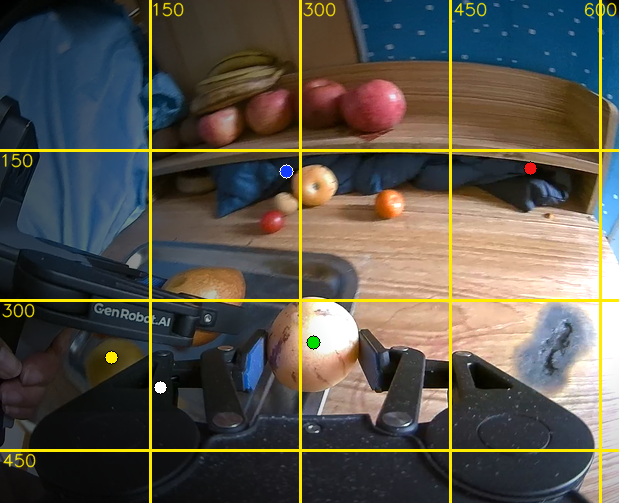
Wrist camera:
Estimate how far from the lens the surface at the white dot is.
approx. 64 mm
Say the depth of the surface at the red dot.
approx. 233 mm
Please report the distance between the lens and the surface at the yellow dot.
approx. 173 mm
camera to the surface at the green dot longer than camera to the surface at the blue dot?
no
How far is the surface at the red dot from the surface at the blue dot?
approx. 287 mm
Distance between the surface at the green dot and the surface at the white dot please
approx. 68 mm
